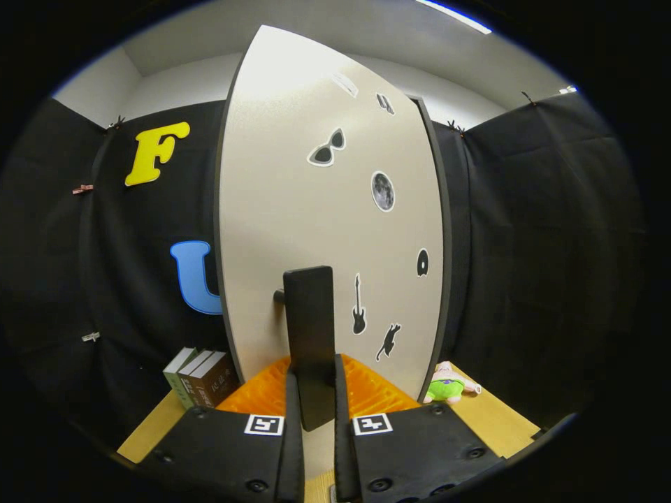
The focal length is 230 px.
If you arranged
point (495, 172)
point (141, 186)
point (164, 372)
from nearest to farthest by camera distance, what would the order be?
point (164, 372)
point (141, 186)
point (495, 172)

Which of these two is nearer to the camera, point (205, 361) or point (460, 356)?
point (205, 361)

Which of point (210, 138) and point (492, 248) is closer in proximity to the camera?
point (210, 138)

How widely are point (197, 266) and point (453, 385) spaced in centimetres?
88.1

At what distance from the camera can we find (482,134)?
837 millimetres

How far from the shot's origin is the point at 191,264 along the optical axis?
66.7cm

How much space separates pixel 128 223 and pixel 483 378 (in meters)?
1.777

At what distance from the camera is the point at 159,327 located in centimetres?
62.1

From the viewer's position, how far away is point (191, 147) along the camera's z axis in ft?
2.137

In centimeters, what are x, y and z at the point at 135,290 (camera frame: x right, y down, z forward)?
(-73.4, 15.6, 59.3)

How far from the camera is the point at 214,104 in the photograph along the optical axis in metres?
0.663

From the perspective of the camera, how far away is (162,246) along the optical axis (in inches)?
25.12

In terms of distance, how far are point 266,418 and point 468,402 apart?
26.60 inches

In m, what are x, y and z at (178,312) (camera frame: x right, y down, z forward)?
(-0.555, 0.246, 0.650)

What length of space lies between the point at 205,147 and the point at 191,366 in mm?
821

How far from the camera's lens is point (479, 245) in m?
0.968

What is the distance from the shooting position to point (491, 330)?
2.802 ft
